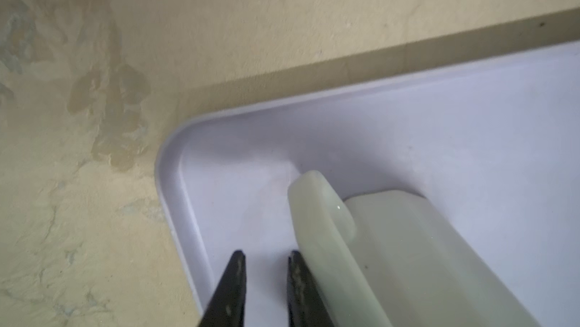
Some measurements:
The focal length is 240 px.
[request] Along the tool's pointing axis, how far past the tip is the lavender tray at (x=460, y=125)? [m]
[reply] 0.047 m
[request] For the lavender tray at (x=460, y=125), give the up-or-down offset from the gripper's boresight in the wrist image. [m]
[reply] up by 0.035 m
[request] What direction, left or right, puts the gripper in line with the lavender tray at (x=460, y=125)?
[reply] right
